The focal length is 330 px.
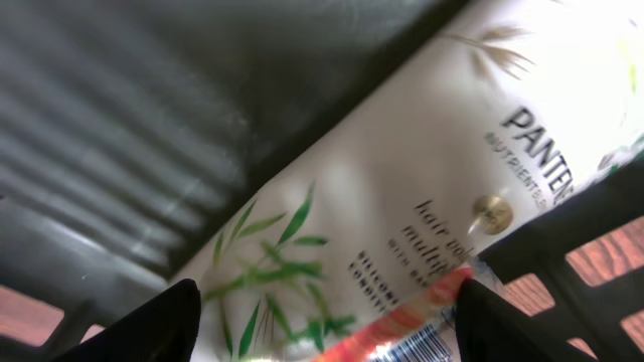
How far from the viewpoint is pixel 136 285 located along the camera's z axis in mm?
133

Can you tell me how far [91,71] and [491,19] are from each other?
103mm

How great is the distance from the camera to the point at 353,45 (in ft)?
0.283

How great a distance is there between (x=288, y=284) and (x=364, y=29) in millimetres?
69

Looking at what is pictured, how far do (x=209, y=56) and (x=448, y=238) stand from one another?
0.252 feet

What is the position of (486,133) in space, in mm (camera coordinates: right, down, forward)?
(33, -10, 67)

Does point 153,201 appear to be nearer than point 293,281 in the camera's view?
No

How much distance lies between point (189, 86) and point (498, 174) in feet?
0.273

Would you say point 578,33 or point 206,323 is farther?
point 206,323

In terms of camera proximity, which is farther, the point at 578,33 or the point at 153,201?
the point at 153,201

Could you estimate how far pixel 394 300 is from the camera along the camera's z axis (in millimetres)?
78

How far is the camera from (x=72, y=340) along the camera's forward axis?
11.8cm

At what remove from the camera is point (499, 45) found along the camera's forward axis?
6.4cm

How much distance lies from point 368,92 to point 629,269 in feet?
0.294

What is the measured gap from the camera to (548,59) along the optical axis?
63mm

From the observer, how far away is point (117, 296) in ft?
0.433

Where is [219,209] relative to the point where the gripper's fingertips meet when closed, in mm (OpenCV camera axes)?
(-36, -24, 21)

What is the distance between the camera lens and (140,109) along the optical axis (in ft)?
0.318

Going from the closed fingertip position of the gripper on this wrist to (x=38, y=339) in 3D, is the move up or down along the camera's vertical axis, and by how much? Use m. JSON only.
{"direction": "down", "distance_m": 0.021}

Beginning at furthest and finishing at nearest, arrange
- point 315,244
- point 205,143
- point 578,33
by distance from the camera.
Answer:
point 205,143
point 315,244
point 578,33

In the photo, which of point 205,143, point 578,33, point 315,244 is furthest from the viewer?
point 205,143

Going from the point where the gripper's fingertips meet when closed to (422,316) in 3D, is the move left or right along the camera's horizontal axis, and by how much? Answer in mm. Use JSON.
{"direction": "right", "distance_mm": 25}

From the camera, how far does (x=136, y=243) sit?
12.6 centimetres

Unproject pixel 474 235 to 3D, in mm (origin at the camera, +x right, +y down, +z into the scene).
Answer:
(33, 12, 71)

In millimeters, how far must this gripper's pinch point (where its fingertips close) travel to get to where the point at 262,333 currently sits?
19

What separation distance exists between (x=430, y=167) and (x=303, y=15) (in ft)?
0.163

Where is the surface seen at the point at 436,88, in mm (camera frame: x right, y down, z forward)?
(24, -20, 69)
